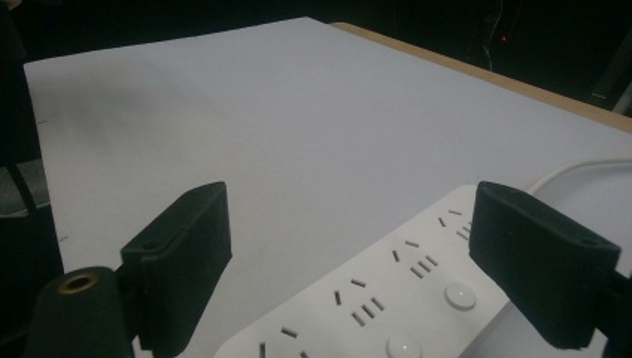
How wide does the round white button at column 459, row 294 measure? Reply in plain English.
I'd put it at 1.5 centimeters.
